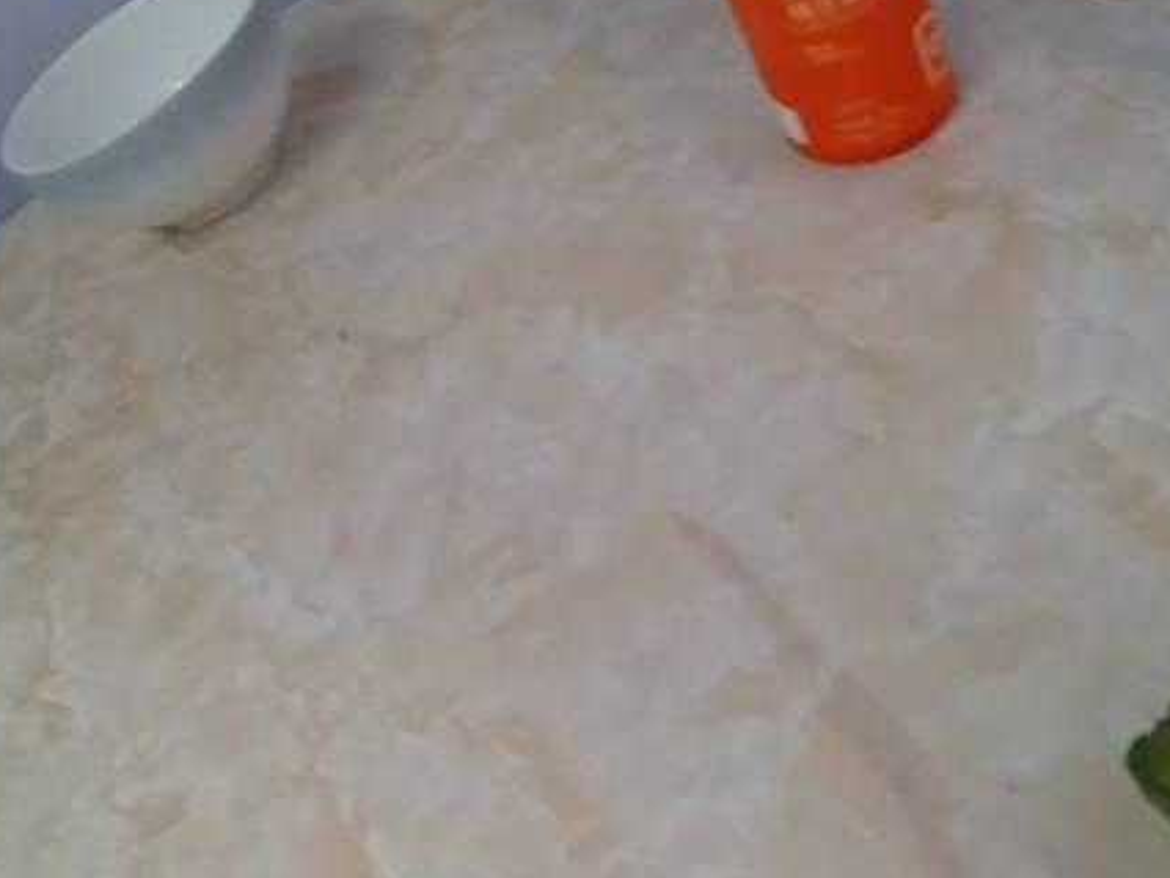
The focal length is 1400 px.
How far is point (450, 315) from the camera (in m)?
0.430
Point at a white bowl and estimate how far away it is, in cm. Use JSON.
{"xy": [147, 125], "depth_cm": 46.4}
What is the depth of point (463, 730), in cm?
33.4
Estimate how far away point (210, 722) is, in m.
0.372
